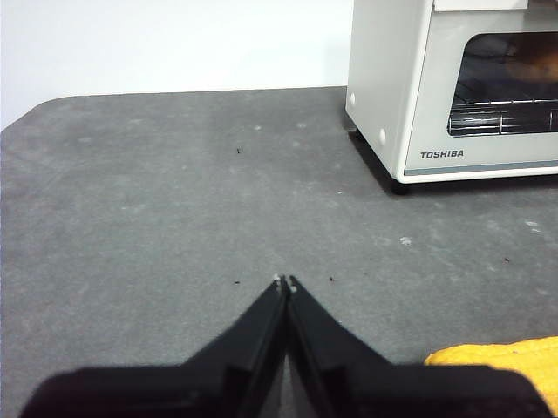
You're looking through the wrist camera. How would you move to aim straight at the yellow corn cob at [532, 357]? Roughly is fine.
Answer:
Right: 13 cm, down: 7 cm
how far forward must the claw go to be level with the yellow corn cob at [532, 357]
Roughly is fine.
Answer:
6 cm
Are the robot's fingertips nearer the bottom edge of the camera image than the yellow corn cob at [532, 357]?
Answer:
No
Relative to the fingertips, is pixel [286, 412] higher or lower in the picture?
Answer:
Lower
